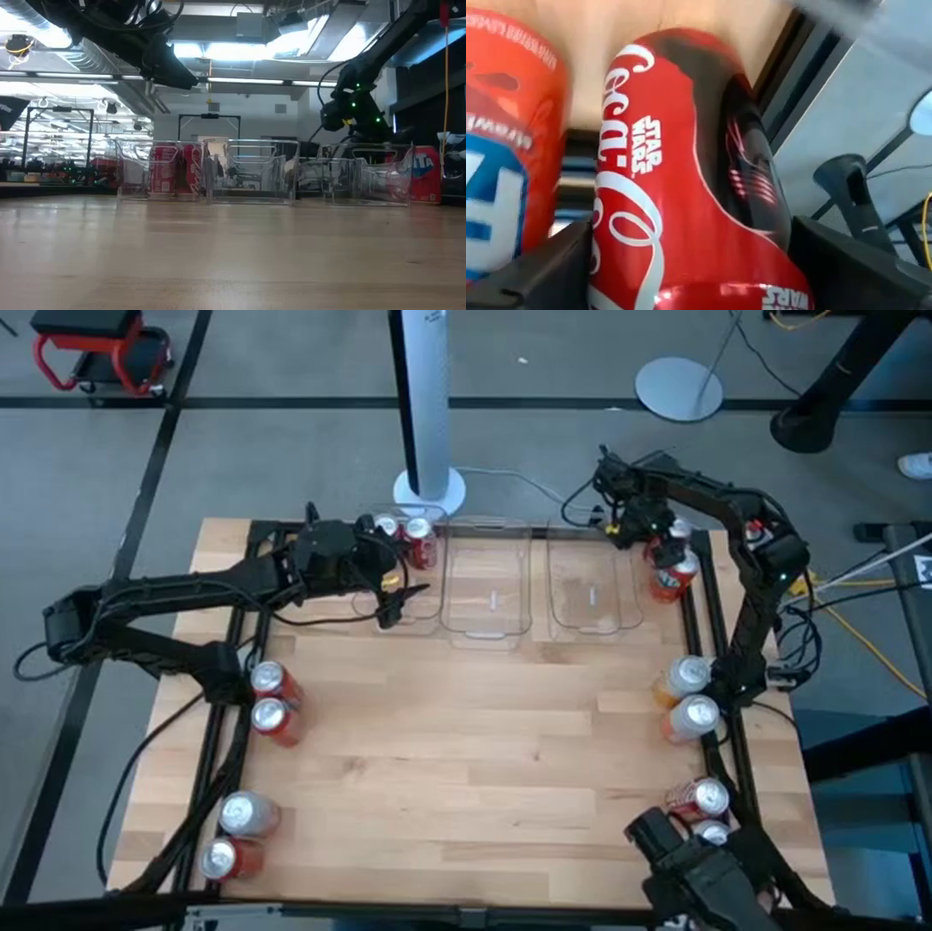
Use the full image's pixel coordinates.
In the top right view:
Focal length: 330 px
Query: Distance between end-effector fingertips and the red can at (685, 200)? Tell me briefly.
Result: The gap between the jaw tips and the red can at (685, 200) is about 31 millimetres.
